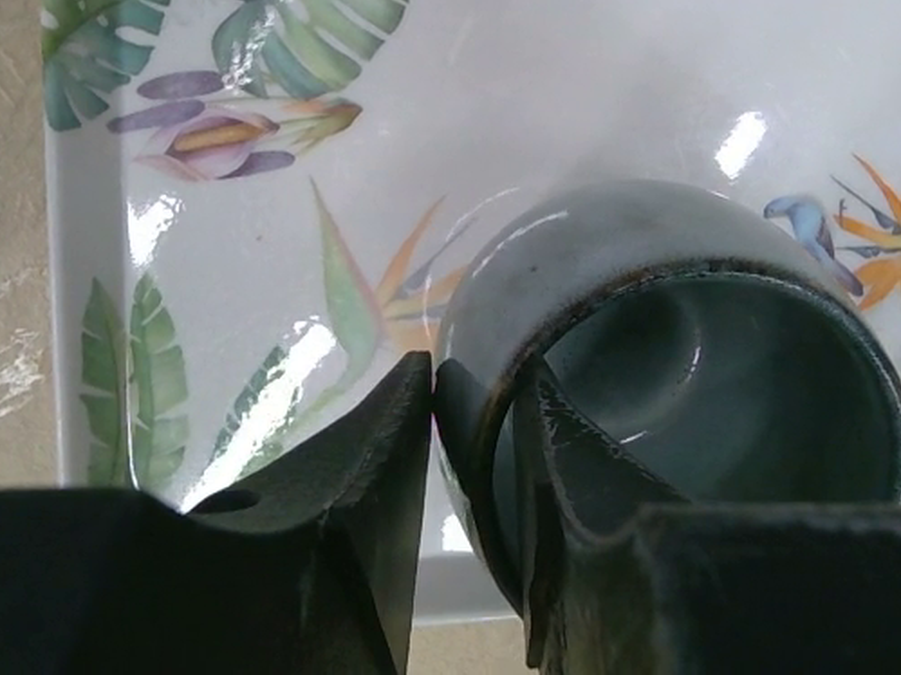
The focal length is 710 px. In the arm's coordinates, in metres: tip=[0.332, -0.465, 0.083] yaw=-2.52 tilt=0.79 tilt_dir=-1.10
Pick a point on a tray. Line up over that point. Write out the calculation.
Tray: pixel (342, 35)
Going straight down, the gripper lands at: (474, 365)
Offset right in the image ≈ -0.030 m
Offset up in the image ≈ 0.080 m
Image right, in the arm's axes = (cos(yaw), sin(yaw)) = (cos(-2.52), sin(-2.52)) = (-0.813, -0.582)
Image up, in the arm's axes = (-sin(yaw), cos(yaw)) = (0.582, -0.813)
Move = offset right × image right + offset up × image up = -0.030 × (-0.813, -0.582) + 0.080 × (0.582, -0.813) = (0.071, -0.048) m
New position = tip + move = (0.332, -0.465) + (0.071, -0.048) = (0.403, -0.513) m
Length of the move = √(0.071² + (-0.048)²) = 0.086 m
Lined up already (within 0.02 m)? 0.086 ≥ 0.02, so no
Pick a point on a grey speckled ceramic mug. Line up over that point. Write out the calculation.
Grey speckled ceramic mug: pixel (687, 323)
Going straight down, the gripper lands at: (474, 365)
Offset right in the image ≈ 0.060 m
Offset up in the image ≈ 0.004 m
Image right, in the arm's axes = (cos(yaw), sin(yaw)) = (cos(-2.52), sin(-2.52)) = (-0.813, -0.582)
Image up, in the arm's axes = (-sin(yaw), cos(yaw)) = (0.582, -0.813)
Move = offset right × image right + offset up × image up = 0.060 × (-0.813, -0.582) + 0.004 × (0.582, -0.813) = (-0.046, -0.038) m
New position = tip + move = (0.332, -0.465) + (-0.046, -0.038) = (0.286, -0.503) m
Length of the move = √((-0.046)² + (-0.038)²) = 0.060 m
Lined up already (within 0.02 m)? 0.060 ≥ 0.02, so no
